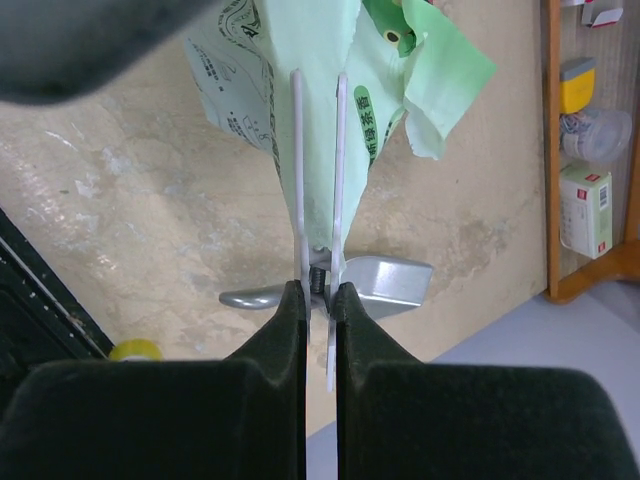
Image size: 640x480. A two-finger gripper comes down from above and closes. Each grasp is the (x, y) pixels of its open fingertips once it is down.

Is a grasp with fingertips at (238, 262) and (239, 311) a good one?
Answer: Yes

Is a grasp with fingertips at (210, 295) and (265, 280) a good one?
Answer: No

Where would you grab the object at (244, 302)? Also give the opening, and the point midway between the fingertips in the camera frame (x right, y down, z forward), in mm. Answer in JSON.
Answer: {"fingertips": [[243, 261], [248, 311]], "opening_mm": 55, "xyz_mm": [-76, 39, 371]}

